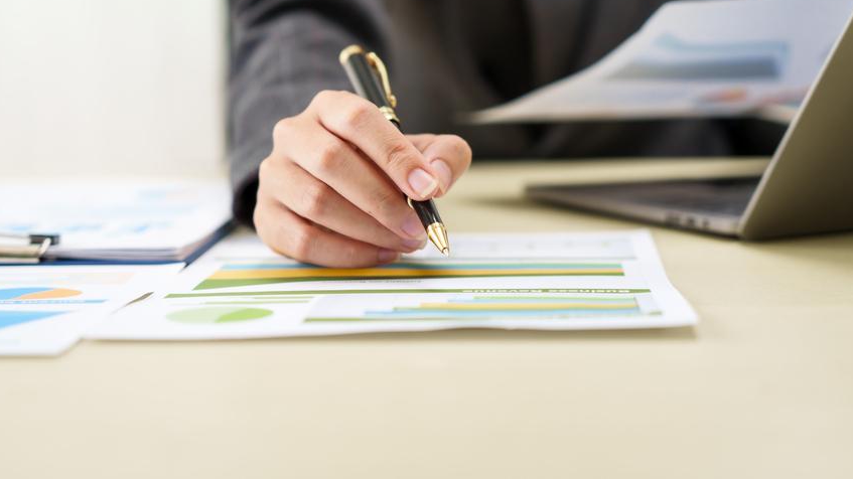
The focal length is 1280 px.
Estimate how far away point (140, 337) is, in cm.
53.4
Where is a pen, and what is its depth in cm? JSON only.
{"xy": [387, 102], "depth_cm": 71.2}
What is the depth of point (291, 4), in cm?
90.9
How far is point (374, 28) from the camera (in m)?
0.939
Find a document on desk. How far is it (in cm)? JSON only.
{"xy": [416, 291], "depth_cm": 59.1}
